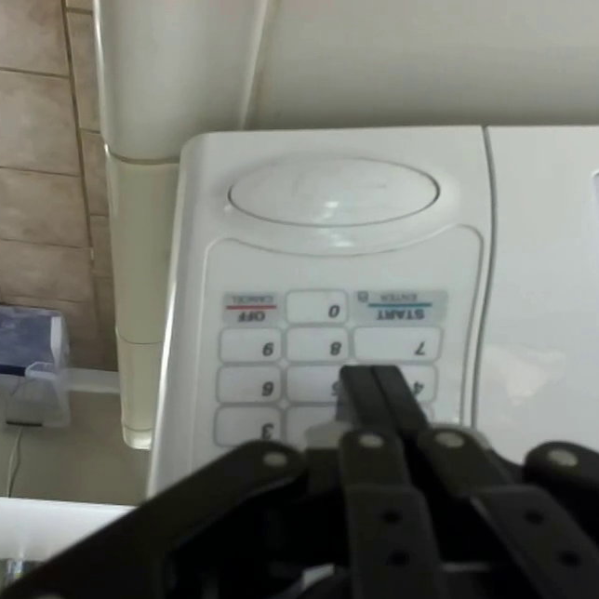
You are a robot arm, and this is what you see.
**Horizontally in the camera view, the space between the START button located at 399,314 and the keypad lies on which side of the keypad, right or left?**
Right.

**To line the START button located at 399,314 up vertically with the keypad in the picture, must the START button located at 399,314 slide to the right?**
No.

**Counting pixel rows from the top of the image, which of the oval door button located at 333,193 or the keypad has the higher row index?**
The keypad.

